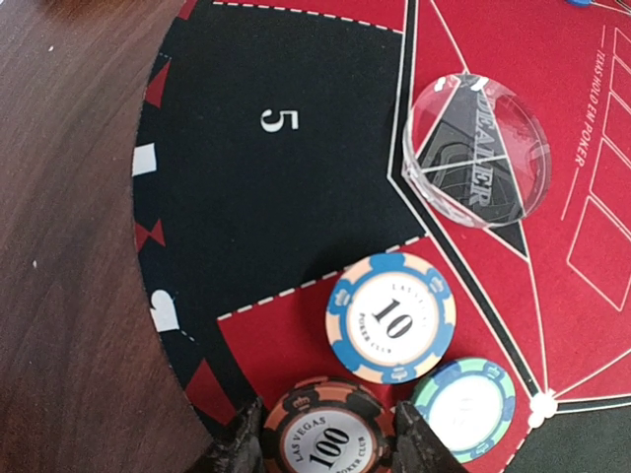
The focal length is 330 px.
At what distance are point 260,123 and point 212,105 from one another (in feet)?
0.07

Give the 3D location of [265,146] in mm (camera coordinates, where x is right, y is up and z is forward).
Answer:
(-21, 36, 113)

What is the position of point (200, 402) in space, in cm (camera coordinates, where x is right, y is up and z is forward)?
(-4.4, -5.5, 10.3)

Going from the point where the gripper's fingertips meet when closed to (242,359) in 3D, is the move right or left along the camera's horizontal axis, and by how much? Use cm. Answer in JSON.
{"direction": "left", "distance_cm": 2.9}

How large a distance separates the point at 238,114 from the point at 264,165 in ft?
0.08

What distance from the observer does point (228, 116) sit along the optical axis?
114 mm

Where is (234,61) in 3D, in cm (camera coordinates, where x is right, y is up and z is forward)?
(-3.7, 7.5, 11.7)

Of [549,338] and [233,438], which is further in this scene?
[549,338]

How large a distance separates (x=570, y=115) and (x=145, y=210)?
0.19m

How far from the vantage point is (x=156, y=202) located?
110mm

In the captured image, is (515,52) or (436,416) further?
(515,52)

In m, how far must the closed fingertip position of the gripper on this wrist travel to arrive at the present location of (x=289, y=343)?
0.03

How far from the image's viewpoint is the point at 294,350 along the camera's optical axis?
10.6cm

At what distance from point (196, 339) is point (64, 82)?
0.15 meters

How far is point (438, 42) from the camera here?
12.1 centimetres

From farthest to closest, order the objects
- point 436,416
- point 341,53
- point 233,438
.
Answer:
point 341,53
point 436,416
point 233,438

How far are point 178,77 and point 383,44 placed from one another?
8.6cm

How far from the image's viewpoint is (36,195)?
112 mm

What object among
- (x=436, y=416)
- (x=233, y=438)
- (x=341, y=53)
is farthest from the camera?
(x=341, y=53)

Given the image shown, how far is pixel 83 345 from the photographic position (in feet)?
0.35

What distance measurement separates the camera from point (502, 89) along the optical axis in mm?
110

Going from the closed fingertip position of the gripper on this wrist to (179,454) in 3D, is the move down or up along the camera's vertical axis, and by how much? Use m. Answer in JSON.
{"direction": "down", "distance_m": 0.028}

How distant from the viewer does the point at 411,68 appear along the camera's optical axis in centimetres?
11.9

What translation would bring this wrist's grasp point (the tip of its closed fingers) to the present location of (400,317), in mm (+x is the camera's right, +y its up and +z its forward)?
(21, 32, 2)

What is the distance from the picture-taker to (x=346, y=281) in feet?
0.31

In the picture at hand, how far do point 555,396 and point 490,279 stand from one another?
0.06 m

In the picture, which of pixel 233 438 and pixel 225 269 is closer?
pixel 233 438
